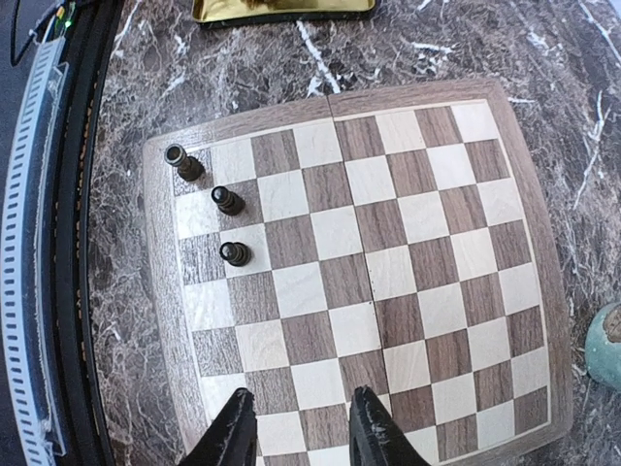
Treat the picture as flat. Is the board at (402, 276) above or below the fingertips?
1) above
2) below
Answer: 1
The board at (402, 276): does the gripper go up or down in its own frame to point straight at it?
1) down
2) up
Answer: 1
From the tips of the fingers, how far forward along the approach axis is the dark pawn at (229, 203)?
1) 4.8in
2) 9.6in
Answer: 1
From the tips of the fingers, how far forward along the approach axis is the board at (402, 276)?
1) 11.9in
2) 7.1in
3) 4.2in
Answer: 3
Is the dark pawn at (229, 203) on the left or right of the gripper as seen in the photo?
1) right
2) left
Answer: 2
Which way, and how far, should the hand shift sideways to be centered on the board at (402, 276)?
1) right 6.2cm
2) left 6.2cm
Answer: 1
